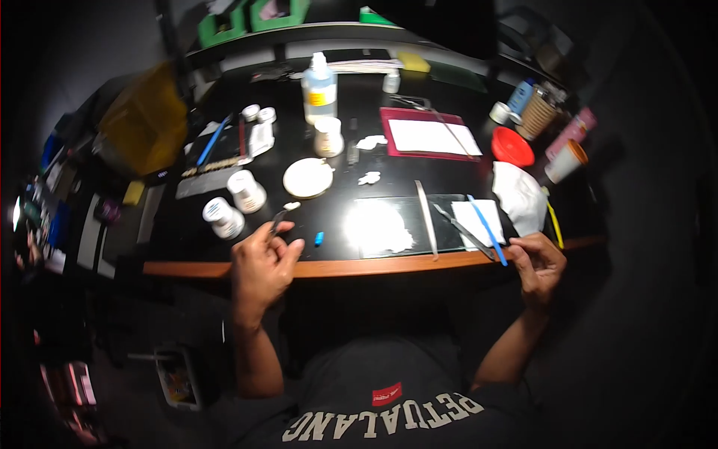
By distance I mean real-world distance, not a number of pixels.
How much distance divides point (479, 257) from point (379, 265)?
0.572ft

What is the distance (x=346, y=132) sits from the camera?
1.417 feet

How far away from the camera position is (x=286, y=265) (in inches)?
11.22

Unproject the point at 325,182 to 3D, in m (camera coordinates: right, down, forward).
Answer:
(-0.057, -0.084, 0.376)

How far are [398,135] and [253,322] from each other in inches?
16.30

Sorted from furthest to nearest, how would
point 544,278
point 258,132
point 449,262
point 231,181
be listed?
point 258,132
point 449,262
point 231,181
point 544,278

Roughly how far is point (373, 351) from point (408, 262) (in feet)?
0.631

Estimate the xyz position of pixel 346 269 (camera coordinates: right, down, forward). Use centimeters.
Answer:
(-1.8, 5.2, 32.6)

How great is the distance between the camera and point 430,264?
0.336 meters

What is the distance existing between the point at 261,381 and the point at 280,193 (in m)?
0.319

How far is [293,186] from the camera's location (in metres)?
0.366

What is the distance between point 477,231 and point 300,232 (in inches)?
11.66

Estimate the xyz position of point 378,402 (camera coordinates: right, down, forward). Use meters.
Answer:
(0.028, 0.249, 0.268)

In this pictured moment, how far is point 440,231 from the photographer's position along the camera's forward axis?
35.6 centimetres

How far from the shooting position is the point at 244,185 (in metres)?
0.306

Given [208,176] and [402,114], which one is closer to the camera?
[208,176]

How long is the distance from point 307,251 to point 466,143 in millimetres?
394

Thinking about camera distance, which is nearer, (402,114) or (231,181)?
(231,181)

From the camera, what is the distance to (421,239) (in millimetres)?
349

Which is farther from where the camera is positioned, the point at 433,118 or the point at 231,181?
the point at 433,118

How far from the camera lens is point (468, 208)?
1.250 feet

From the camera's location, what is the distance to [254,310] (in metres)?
0.251

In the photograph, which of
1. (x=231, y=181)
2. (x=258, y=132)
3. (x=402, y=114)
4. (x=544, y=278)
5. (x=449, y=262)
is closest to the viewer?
(x=544, y=278)
